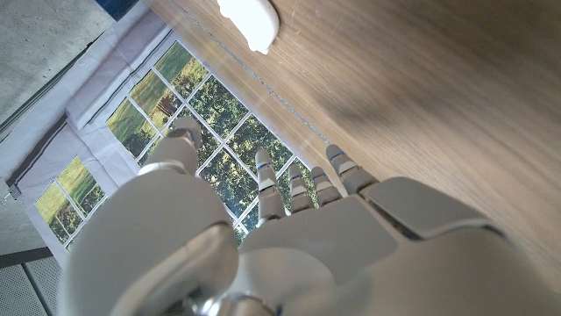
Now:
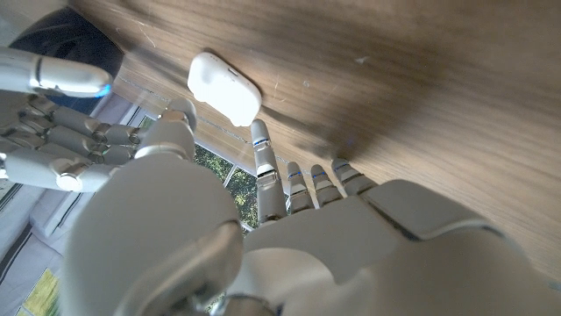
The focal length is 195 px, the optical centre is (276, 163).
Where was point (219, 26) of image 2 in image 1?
out of view
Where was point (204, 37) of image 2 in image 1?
out of view
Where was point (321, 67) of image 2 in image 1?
out of view
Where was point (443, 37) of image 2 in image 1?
out of view
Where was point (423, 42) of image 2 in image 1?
out of view
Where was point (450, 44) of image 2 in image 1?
out of view
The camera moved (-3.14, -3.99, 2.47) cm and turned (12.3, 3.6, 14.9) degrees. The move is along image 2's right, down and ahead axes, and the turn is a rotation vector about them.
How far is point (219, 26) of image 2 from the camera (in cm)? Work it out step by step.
Match in image 1: out of view, so can't triangulate
Depth by eye ≈ 10.5 cm
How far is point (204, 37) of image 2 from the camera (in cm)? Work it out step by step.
Match in image 1: out of view, so can't triangulate
Depth by eye ≈ 11.9 cm
